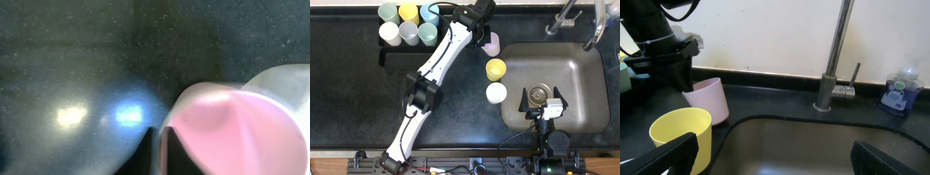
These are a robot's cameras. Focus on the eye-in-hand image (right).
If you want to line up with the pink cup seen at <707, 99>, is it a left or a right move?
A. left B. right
A
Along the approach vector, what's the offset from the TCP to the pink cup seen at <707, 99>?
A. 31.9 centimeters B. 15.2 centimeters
B
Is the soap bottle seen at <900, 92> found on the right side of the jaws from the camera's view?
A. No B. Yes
B
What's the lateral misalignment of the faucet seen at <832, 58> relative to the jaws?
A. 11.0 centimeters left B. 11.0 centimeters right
B
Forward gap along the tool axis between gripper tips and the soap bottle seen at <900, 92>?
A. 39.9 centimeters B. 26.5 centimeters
B
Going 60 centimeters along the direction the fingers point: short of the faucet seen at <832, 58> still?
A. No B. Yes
A
